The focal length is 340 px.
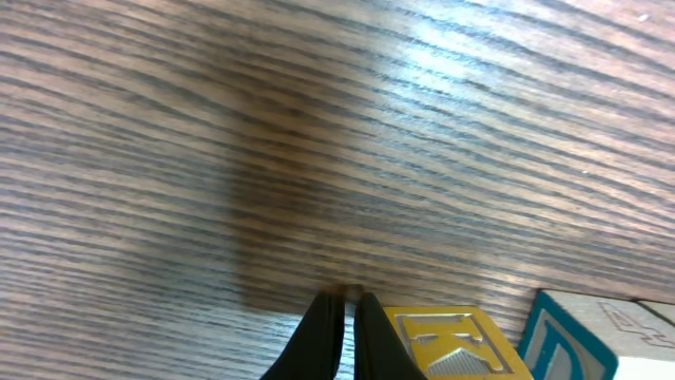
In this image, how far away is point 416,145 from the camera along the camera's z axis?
0.292 ft

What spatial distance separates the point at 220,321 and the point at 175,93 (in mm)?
64

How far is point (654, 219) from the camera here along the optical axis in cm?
9.6

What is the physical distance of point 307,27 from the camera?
3.21 inches

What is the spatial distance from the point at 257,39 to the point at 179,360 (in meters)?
0.093

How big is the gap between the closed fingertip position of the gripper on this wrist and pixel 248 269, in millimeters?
27

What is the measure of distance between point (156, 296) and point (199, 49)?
68 mm

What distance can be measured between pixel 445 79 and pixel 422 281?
0.055m

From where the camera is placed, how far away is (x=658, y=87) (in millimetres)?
87

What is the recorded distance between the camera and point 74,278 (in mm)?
94

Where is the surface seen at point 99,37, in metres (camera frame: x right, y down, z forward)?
(-0.057, -0.036, 0.080)

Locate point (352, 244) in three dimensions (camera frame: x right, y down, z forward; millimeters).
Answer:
(4, 15, 95)

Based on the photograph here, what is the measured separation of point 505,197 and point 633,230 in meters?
0.040

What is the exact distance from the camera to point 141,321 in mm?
98

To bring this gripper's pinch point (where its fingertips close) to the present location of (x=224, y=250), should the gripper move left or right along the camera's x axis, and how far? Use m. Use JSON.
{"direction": "left", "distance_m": 0.030}

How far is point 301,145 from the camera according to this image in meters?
0.088

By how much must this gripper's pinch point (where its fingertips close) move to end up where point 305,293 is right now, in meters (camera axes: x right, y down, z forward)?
(-0.009, -0.004, 0.003)

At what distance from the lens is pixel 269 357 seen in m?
0.102

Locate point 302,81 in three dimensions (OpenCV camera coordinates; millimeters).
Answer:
(-9, -27, 84)

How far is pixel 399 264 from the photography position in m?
0.097
